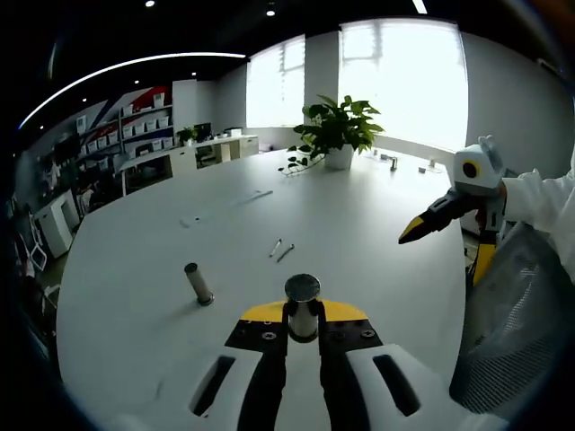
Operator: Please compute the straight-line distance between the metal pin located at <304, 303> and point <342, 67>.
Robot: 292.3 cm
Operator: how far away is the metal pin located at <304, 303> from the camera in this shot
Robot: 9.7 cm
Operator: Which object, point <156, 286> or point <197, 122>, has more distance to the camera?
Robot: Point <197, 122>
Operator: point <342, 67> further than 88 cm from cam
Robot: Yes
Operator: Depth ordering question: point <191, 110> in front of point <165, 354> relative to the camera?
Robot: No
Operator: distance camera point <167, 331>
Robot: 17.1 cm
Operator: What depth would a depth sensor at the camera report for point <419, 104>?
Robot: 159.7 cm
